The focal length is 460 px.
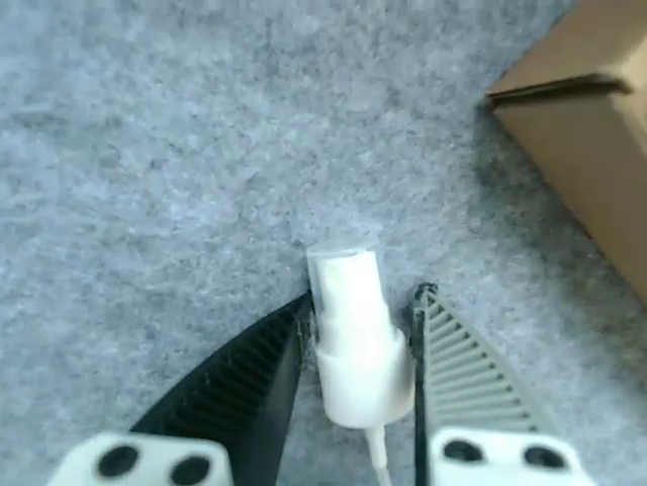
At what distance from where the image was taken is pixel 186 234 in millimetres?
109

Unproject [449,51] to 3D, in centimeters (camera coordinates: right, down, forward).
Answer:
(3.1, -4.7, 11.1)

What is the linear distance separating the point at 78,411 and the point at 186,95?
8.2 centimetres

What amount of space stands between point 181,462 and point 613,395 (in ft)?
0.43

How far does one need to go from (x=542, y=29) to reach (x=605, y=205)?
0.152 ft

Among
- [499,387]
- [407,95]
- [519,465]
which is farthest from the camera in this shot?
[407,95]

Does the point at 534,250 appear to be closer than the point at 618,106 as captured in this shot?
No

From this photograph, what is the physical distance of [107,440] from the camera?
0.08m

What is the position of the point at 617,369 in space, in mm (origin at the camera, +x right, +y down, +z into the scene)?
(90, 38, 140)

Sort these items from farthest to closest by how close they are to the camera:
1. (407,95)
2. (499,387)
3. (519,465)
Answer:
(407,95) → (499,387) → (519,465)

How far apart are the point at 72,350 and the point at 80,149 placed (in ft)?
0.16

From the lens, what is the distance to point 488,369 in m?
0.10

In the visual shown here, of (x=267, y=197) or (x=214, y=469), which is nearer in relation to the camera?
(x=214, y=469)

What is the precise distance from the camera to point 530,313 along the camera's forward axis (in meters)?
0.13

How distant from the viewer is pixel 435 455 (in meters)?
0.07

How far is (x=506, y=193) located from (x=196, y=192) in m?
0.08

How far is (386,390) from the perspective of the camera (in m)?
0.11

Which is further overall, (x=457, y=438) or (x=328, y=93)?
(x=328, y=93)

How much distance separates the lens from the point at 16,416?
0.11 m

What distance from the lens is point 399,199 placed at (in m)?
0.12

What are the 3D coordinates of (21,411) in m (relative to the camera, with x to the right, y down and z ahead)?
(-0.074, 0.041, 0.112)

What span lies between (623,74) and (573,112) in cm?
1.4

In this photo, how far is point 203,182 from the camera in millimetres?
108
